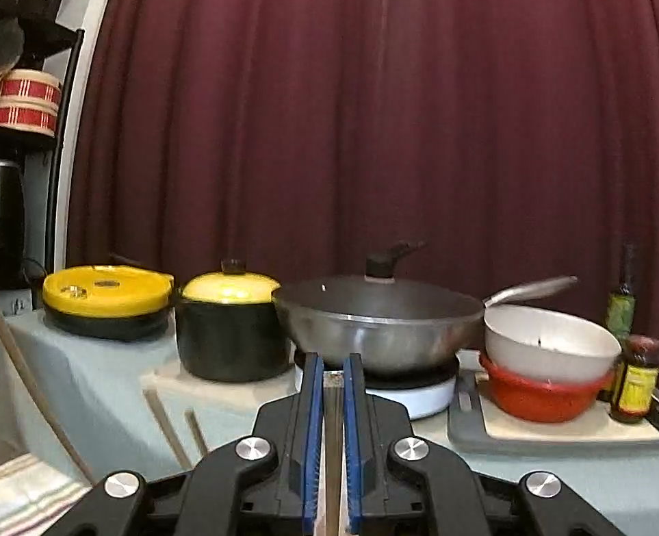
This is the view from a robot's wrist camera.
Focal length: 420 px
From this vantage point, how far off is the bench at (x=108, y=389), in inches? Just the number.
24.0

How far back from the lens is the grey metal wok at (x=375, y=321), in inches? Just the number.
19.8

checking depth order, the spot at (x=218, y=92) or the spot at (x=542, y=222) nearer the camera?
spot at (x=542, y=222)

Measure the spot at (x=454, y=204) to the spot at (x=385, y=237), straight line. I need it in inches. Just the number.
6.9

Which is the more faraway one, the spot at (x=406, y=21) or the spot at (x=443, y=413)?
spot at (x=406, y=21)

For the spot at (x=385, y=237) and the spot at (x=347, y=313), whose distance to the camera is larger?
spot at (x=385, y=237)

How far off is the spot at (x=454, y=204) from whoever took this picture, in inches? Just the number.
35.8

